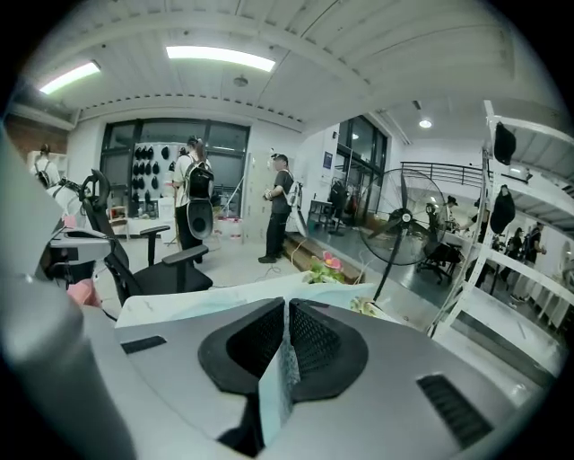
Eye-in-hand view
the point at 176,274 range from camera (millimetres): 774
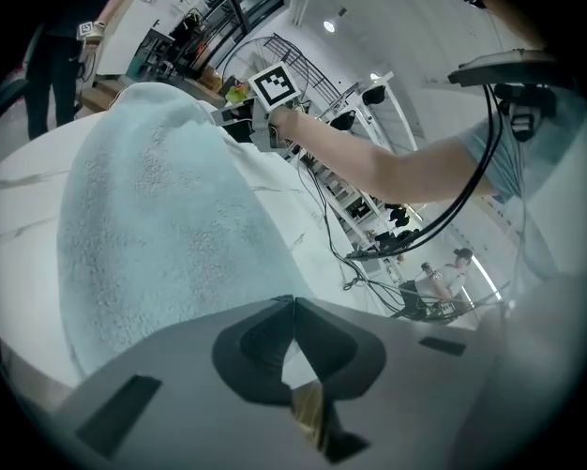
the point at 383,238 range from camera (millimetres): 2238
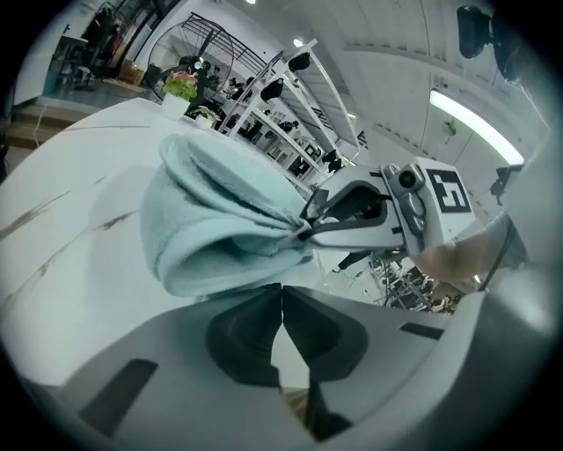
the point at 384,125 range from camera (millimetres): 2159
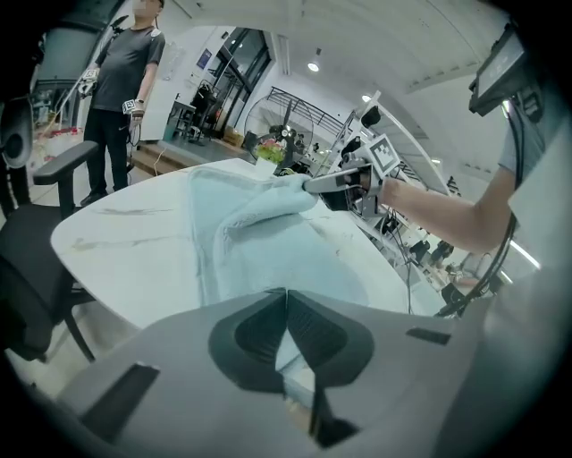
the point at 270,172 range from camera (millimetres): 497
